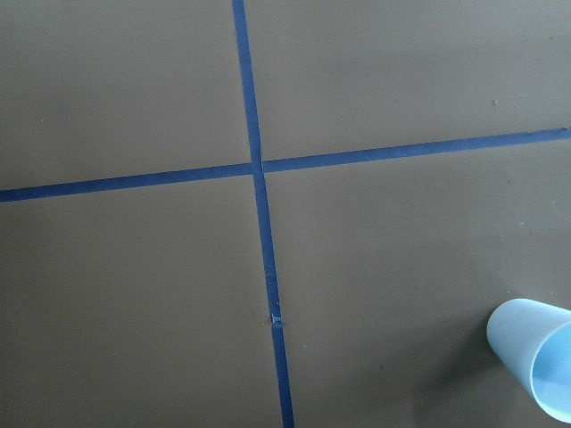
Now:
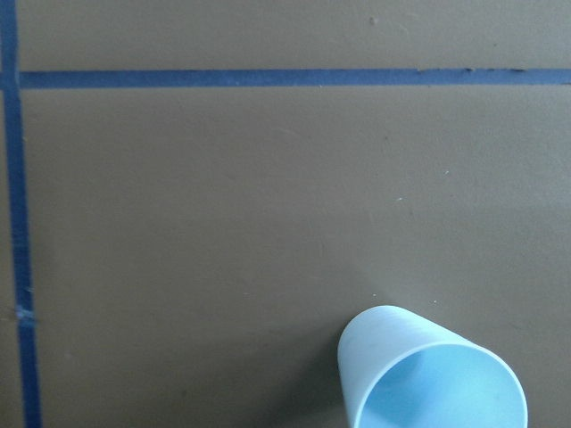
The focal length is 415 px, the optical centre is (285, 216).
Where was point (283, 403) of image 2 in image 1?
[449, 371]
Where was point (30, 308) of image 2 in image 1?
[279, 315]
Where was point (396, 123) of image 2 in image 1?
[516, 170]
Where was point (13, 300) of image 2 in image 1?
[268, 310]
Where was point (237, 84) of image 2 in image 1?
[405, 155]
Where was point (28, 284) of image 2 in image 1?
[277, 300]
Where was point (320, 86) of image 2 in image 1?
[461, 150]
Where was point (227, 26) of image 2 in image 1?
[395, 117]
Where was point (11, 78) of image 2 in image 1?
[258, 165]
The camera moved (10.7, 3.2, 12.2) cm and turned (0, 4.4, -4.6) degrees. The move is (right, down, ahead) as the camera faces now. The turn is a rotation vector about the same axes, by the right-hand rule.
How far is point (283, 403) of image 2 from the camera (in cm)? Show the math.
In image 1: (449, 371)
Lens distortion: small
Without the rotation = (449, 371) rotated by (0, -4.4, 4.6) degrees = (401, 378)
Shift in x = 401 - 283 = 118 px
Pixels from centre = 401 - 285 = 116 px
Depth = (focal length * move right - pixels from centre * move ahead) / shift = (415 * 10.7 - 116 * 12.2) / 118 = (4440.5 - 1415.2) / 118 = 3025.3 / 118 = 25.6 cm
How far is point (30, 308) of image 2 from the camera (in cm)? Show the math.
In image 1: (279, 315)
Lens distortion: small
Without the rotation = (279, 315) rotated by (0, -4.4, 4.6) degrees = (239, 313)
Shift in x = 239 - 30 = 209 px
Pixels from centre = 239 - 285 = -46 px
Depth = (focal length * move right - pixels from centre * move ahead) / shift = (415 * 10.7 - (-46) * 12.2) / 209 = (4440.5 - (-561.2)) / 209 = 5001.7 / 209 = 23.9 cm
